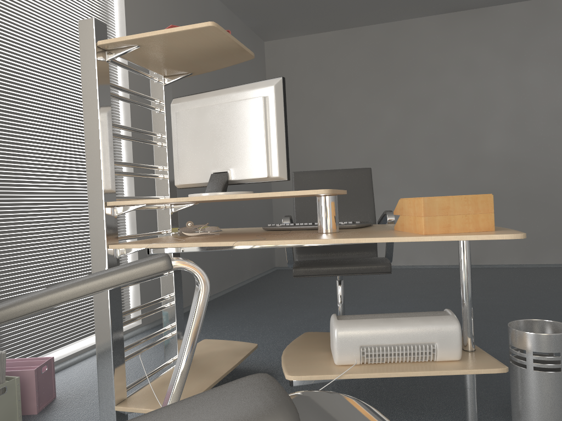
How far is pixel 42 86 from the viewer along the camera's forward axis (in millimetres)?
2752

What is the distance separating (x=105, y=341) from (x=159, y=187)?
75 cm

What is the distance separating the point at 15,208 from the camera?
99.8 inches

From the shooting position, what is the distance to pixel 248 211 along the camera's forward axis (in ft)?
18.3

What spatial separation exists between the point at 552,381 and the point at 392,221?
3.51 ft

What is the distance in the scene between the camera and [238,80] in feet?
17.8

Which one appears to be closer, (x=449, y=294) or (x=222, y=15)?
(x=449, y=294)

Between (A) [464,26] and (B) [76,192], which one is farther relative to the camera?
(A) [464,26]

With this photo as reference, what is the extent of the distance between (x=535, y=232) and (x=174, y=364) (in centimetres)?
470

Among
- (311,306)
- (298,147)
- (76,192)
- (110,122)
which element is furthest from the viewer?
(298,147)

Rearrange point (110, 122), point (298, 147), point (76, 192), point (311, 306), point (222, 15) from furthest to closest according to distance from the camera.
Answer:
point (298, 147) → point (222, 15) → point (311, 306) → point (76, 192) → point (110, 122)

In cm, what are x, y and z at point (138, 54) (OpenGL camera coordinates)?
(-56, 61, -189)

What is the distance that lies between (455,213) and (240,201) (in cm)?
396

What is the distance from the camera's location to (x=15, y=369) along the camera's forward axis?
213cm

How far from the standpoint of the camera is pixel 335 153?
20.1 feet

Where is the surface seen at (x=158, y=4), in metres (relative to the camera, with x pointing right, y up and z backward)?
(-0.97, 1.64, -3.86)

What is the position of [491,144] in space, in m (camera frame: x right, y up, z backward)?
(2.42, 0.76, -5.60)

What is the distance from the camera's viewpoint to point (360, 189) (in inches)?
115

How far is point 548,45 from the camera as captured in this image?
17.7 ft

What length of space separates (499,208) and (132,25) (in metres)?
4.34

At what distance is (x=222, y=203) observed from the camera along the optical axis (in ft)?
16.0

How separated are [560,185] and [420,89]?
1.90 metres

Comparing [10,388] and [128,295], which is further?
[128,295]
